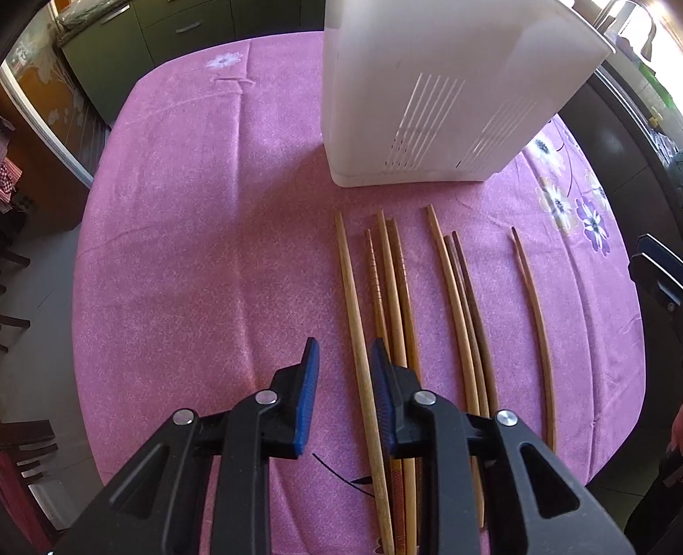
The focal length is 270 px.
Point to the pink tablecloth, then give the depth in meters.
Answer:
(205, 256), 0.153 meters

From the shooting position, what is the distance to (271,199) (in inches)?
6.58

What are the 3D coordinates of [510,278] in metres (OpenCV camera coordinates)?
(0.122, 0.000, 0.170)

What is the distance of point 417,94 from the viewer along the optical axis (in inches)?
3.80

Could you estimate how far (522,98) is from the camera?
0.094 metres

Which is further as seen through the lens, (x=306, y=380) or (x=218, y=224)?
(x=218, y=224)

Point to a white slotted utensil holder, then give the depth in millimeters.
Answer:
(435, 88), 93 millimeters

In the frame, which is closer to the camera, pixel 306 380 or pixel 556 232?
pixel 306 380

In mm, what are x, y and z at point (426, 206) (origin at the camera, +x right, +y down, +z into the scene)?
(58, -49, 177)

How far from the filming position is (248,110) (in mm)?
190

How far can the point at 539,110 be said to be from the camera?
0.102 m

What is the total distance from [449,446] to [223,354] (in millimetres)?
126

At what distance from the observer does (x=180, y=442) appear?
0.054 metres

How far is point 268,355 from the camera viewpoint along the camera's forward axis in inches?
5.58

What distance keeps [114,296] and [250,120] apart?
169mm

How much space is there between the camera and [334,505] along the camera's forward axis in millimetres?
119

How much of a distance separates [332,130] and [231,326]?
120 mm

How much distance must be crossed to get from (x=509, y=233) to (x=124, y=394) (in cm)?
29.9

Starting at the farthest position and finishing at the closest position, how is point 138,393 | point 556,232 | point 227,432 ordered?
point 556,232, point 138,393, point 227,432
